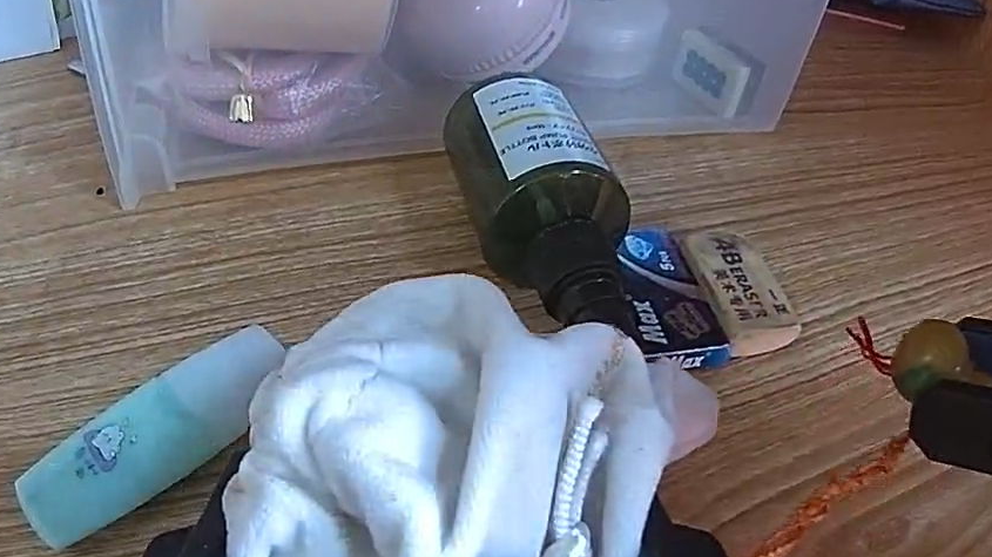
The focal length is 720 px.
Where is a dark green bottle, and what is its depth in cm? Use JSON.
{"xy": [550, 211], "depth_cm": 17.5}
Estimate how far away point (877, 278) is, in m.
0.213
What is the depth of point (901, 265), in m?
0.218
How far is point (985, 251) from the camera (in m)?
0.229
